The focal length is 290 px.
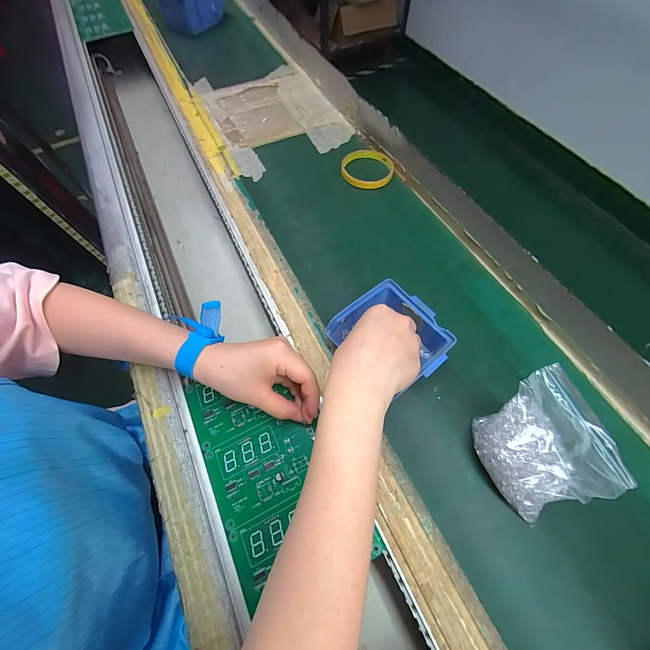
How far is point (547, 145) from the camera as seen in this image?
1465mm

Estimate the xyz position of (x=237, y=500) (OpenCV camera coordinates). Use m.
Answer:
(-0.084, 0.169, 0.279)

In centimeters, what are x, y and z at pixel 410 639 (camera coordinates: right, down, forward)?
(9.1, 33.7, 30.9)

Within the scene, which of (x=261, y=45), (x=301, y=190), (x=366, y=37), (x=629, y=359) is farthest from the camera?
(x=366, y=37)

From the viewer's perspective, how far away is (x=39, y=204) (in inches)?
24.53

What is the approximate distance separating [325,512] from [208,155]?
551 millimetres

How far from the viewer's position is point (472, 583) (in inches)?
9.47

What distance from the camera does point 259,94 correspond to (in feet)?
1.922

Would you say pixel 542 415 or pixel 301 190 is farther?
pixel 301 190

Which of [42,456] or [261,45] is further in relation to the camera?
[261,45]

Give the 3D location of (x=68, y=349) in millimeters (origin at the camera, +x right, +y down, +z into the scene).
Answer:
(-265, 26, 300)

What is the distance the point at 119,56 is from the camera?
842 mm

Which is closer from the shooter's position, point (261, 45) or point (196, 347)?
point (196, 347)

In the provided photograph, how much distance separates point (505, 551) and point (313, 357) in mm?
246

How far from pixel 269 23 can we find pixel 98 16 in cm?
51.2

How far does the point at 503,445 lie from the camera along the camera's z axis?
0.818 ft

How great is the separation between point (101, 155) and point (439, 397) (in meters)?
0.664

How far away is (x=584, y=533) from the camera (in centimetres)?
25.7

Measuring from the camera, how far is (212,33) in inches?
28.81

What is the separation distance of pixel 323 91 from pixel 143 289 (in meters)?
0.517

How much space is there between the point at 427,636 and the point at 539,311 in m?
0.336

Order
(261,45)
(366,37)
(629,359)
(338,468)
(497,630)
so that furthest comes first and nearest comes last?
(366,37), (261,45), (629,359), (497,630), (338,468)

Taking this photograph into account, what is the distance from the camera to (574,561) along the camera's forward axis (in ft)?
0.809
